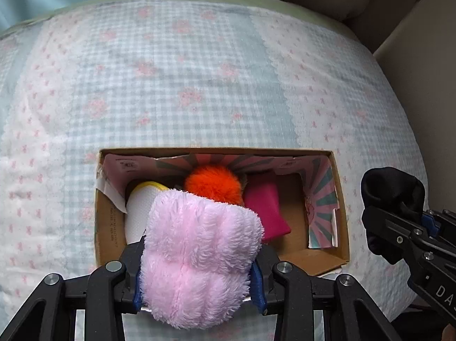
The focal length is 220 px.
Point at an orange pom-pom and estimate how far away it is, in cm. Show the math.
Position in the image: (214, 182)
Edge pixels: (186, 177), (240, 187)
Size in the image = sqrt((240 - 186)^2 + (187 - 177)^2) = 55 px
Real size ≈ 6.7 cm
Distance = focal length * real size / size in the image = 220 * 6.7 / 55 = 26.8 cm
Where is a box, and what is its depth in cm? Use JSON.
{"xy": [318, 261], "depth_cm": 25.4}
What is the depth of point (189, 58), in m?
0.40
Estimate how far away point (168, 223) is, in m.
0.08
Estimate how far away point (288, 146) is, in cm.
38.1
